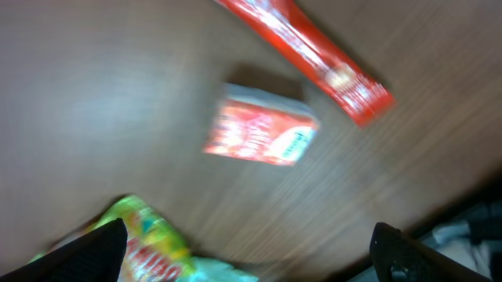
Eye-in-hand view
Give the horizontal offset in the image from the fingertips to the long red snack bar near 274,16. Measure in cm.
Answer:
Right: 1.5 centimetres
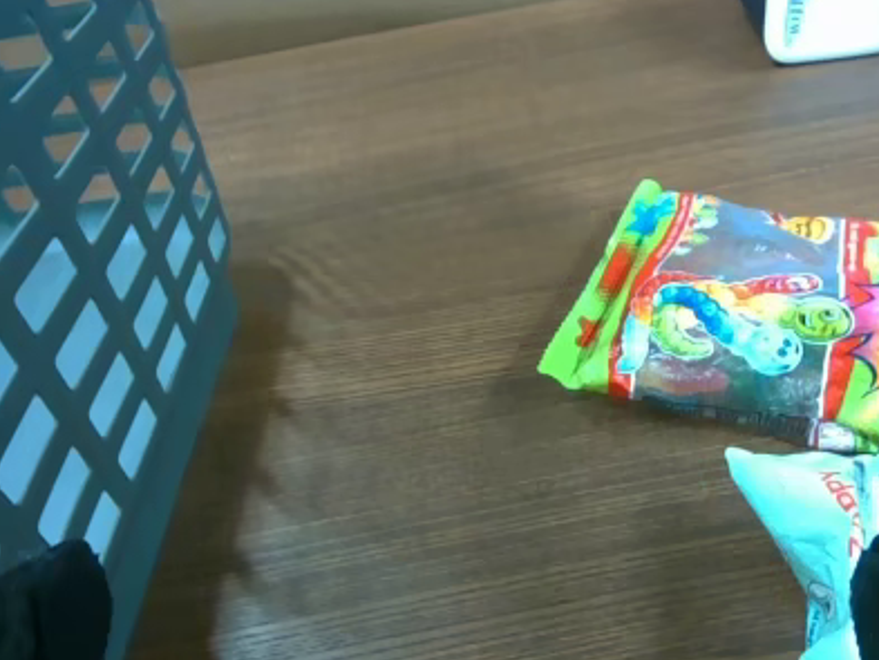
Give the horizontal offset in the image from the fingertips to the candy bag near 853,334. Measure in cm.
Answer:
Right: 12.5 centimetres
